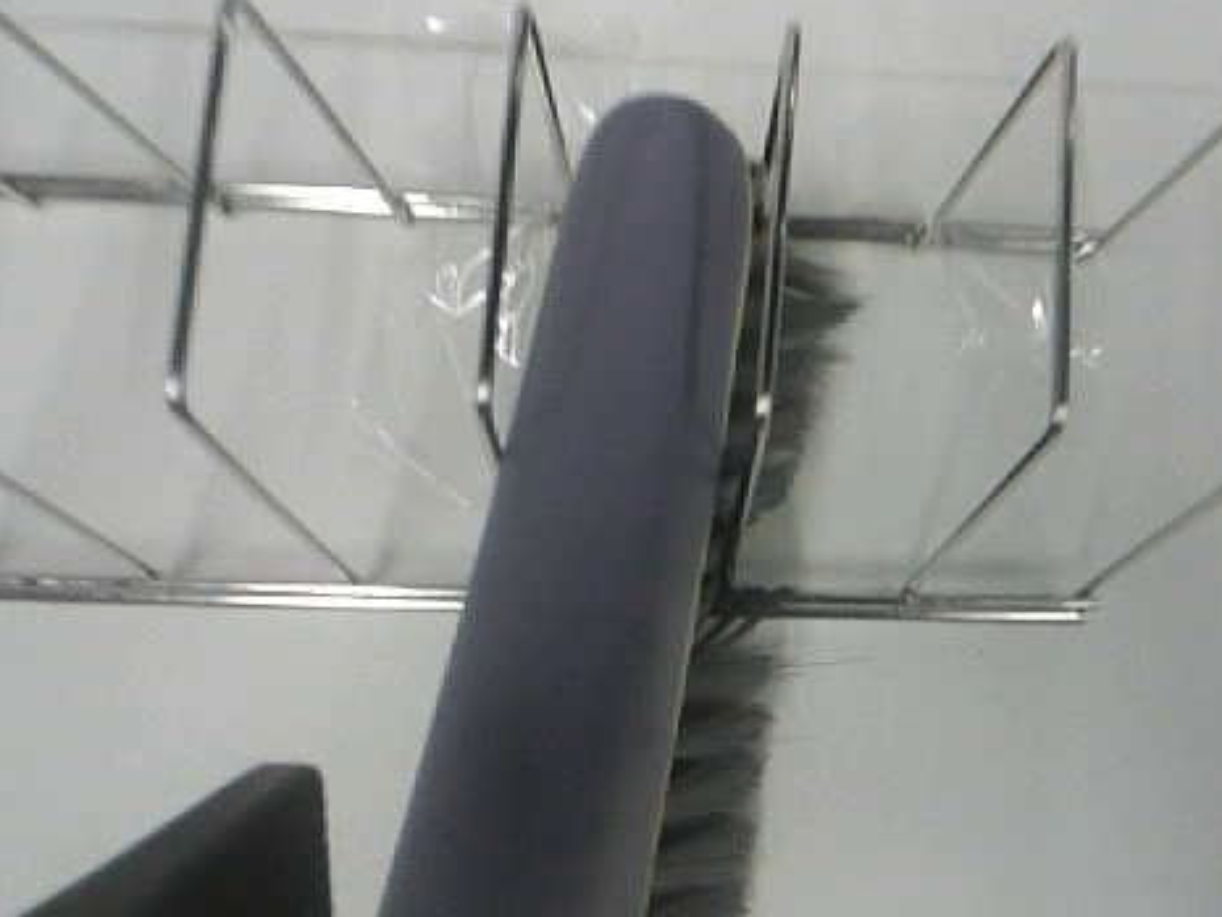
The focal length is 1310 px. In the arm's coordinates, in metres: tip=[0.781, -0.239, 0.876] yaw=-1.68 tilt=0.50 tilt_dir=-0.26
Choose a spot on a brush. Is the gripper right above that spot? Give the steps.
Brush: pixel (571, 692)
Where the gripper would land: (717, 761)
Error right in the picture ~ -0.023 m
Error up in the picture ~ 0.014 m
Picture right, in the arm's axes = (cos(yaw), sin(yaw)) = (cos(-1.68), sin(-1.68)) = (-0.109, -0.994)
Picture up, in the arm's axes = (-sin(yaw), cos(yaw)) = (0.994, -0.109)
Move = error right * picture right + error up * picture up = -0.023 * (-0.109, -0.994) + 0.014 * (0.994, -0.109) = (0.016, 0.021) m
Target = tip + move = (0.781, -0.239) + (0.016, 0.021) = (0.797, -0.218) m
Length of the move = sqrt(0.016**2 + 0.021**2) = 0.026 m
Lined up (within 0.02 m)? 0.026 >= 0.02, so no
